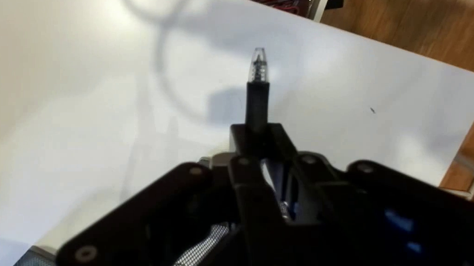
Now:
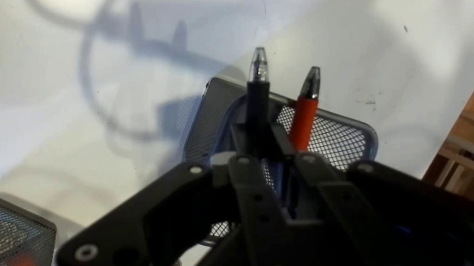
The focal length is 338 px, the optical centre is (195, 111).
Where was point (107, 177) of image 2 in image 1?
hidden
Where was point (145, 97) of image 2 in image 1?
[149, 174]
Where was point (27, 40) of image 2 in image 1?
[59, 136]
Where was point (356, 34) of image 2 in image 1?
[326, 117]
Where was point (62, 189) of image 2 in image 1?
hidden
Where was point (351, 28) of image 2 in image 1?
[320, 113]
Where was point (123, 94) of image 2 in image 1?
[131, 172]
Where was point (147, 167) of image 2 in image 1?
hidden
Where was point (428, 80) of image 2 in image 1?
[403, 152]
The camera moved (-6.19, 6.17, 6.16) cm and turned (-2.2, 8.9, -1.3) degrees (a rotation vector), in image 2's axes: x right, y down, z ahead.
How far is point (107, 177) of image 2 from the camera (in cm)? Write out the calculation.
Same point in image 1: hidden, so can't triangulate
Depth by eye ≈ 29.6 cm
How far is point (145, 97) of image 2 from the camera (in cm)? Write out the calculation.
Same point in image 1: (149, 174)
Lens distortion: small
With the camera's turn undone = (149, 174) rotated by (2.2, -8.9, 1.3) degrees = (93, 161)
Shift in y = 161 - 97 = 64 px
Pixels from centre = 161 - 111 = 50 px
Depth = (focal length · move down - pixels from centre · move ahead) / shift = (338 · 6.17 - 50 · 6.16) / 64 = (2085.46 - 308) / 64 = 1777.46 / 64 = 27.8 cm
